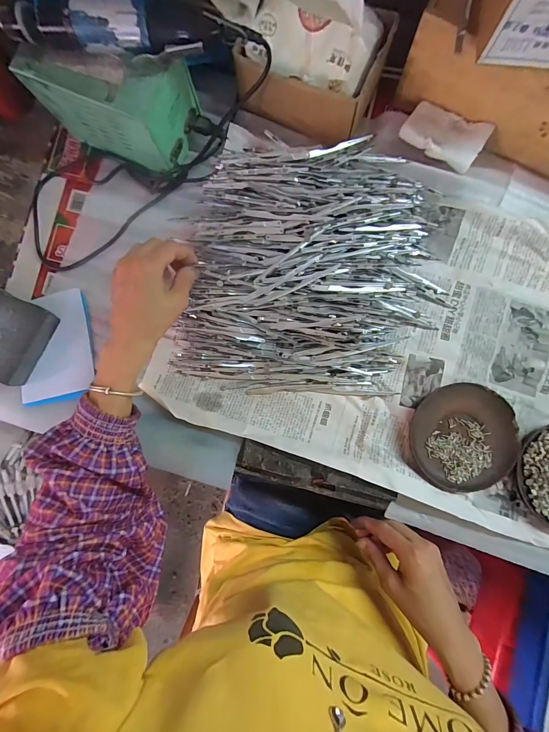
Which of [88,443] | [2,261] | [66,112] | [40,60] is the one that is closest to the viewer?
[88,443]

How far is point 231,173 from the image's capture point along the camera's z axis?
369mm

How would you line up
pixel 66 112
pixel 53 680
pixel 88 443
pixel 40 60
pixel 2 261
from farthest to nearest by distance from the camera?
pixel 2 261, pixel 66 112, pixel 40 60, pixel 88 443, pixel 53 680

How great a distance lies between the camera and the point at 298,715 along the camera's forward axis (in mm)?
200

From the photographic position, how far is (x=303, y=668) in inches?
9.02

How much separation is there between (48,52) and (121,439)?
1.297 ft

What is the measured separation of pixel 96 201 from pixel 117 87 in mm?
133

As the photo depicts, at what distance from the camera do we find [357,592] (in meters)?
0.359

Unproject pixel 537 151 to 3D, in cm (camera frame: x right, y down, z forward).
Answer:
(29.7, -24.3, 36.2)

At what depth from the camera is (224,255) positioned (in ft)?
1.221

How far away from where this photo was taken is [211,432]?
0.373 meters

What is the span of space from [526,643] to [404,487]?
361mm

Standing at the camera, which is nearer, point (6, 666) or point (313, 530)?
point (6, 666)

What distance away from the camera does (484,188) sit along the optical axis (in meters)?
0.375

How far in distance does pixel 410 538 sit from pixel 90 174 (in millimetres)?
587

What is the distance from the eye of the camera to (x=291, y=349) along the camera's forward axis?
378 mm

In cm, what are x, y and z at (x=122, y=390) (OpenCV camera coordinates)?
(-14.7, 2.4, 30.9)

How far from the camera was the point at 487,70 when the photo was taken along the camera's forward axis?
0.320 m

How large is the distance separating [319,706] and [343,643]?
69 mm

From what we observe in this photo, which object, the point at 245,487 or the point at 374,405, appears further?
the point at 245,487

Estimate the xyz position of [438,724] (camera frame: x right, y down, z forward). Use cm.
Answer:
(11.8, 25.6, 22.9)

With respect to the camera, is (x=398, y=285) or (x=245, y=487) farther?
(x=245, y=487)

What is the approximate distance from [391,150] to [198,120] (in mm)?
236
